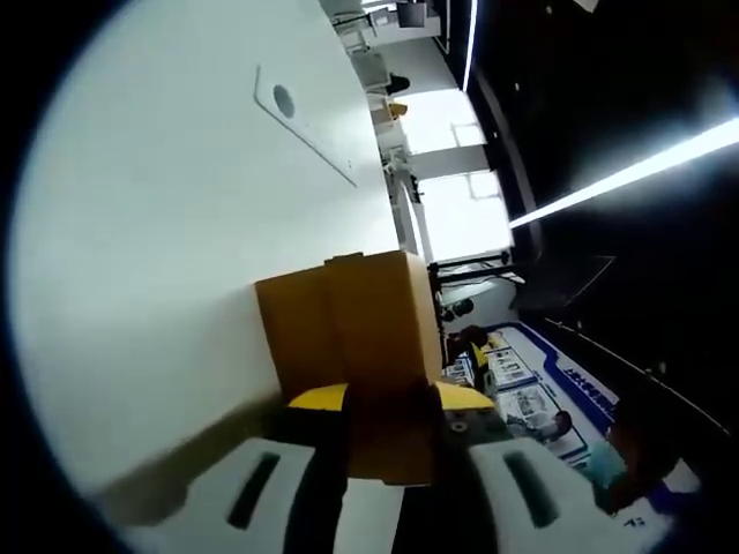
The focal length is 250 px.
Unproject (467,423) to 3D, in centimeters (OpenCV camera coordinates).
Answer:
(3.0, 5.2, 7.5)

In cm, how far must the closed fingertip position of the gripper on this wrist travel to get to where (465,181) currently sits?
548.7

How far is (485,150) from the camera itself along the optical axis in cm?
459.7

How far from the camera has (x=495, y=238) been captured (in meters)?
4.821

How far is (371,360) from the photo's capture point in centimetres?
11.2

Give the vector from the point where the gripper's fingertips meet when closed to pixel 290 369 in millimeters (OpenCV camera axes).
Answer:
(-52, 0, 1)

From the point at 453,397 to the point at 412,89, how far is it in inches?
245.86

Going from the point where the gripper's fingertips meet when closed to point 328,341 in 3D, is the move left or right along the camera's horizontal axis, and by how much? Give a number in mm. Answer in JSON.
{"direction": "left", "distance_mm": 27}

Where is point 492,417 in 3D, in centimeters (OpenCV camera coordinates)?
(4.1, 5.2, 7.7)

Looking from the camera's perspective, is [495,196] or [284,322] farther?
[495,196]

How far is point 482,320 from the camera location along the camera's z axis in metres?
4.863

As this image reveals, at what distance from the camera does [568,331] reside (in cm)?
307.4

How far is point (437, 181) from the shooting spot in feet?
15.998

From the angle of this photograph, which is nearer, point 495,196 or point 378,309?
point 378,309

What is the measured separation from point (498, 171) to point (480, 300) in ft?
9.573

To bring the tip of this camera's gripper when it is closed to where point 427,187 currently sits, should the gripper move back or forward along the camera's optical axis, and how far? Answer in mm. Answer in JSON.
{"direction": "forward", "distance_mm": 4787}

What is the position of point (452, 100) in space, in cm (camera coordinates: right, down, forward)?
(157.6, -429.3, 440.9)

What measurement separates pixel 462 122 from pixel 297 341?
604.1 centimetres

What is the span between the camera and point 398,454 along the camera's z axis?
0.336ft

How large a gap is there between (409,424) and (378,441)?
20 millimetres

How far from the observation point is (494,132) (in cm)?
415.3

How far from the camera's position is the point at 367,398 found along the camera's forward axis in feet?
0.362

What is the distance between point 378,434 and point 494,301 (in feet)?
17.245

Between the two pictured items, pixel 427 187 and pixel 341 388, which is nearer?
pixel 341 388

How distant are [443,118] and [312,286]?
19.589 ft
